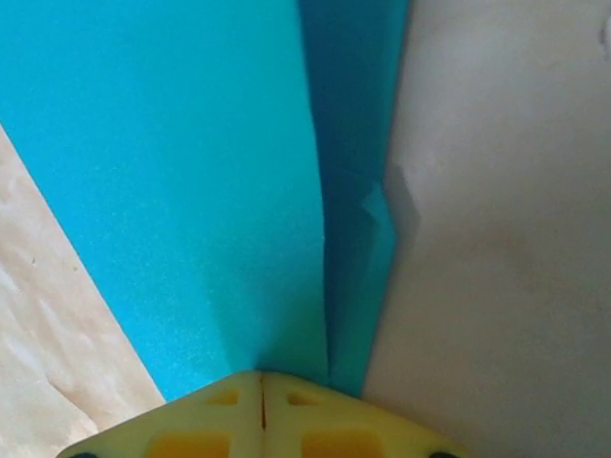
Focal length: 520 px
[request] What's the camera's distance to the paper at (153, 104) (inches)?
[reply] 3in or so.
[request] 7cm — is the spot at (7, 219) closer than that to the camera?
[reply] no
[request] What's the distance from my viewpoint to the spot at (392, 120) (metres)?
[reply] The depth is 0.07m.
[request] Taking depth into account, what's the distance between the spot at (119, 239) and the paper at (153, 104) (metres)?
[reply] ~0.03m
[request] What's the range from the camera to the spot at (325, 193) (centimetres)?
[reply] Roughly 7cm from the viewpoint.
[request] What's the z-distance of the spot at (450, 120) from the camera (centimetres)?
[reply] Around 6cm.
